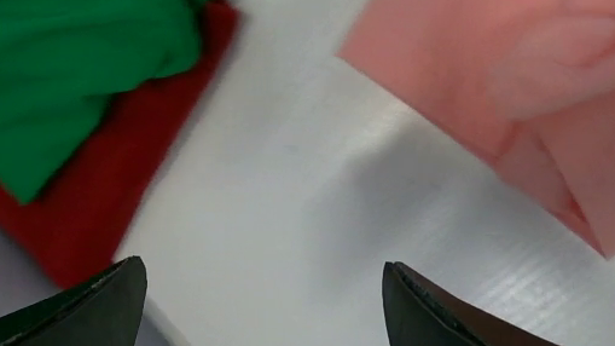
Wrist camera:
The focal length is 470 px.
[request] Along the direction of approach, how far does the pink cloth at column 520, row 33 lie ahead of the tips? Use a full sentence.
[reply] The fingertips would draw even with the pink cloth at column 520, row 33 after a forward move of 119 mm.
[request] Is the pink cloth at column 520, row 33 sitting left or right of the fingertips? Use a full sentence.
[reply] To grasp the pink cloth at column 520, row 33, the jaws have to slide right.
